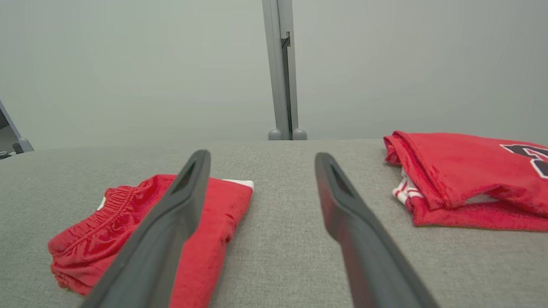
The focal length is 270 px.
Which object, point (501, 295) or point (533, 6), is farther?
point (533, 6)

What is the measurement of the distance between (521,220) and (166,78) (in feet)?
2.527

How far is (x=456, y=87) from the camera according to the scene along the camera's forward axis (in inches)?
24.82

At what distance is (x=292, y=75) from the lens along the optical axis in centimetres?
67.6

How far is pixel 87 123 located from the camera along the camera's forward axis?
0.866 meters

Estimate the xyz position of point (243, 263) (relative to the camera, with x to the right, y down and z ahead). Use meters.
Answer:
(-0.028, 0.100, 0.247)

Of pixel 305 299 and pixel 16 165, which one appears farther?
pixel 16 165

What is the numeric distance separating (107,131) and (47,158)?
0.385m

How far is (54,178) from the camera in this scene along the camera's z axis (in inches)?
16.51

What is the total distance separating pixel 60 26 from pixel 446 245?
0.983m

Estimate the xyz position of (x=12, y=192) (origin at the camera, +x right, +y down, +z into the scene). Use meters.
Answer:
(-0.412, 0.061, 0.397)

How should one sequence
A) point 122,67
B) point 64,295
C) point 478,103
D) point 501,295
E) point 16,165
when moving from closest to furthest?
point 501,295
point 64,295
point 16,165
point 478,103
point 122,67

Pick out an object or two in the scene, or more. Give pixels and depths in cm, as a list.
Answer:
- garment [93,246]: 22.0 cm

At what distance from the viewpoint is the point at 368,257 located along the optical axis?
0.066m

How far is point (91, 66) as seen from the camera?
0.749 metres

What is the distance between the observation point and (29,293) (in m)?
0.238

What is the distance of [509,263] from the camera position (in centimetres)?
22.6

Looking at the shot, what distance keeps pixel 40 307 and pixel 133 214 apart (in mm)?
109
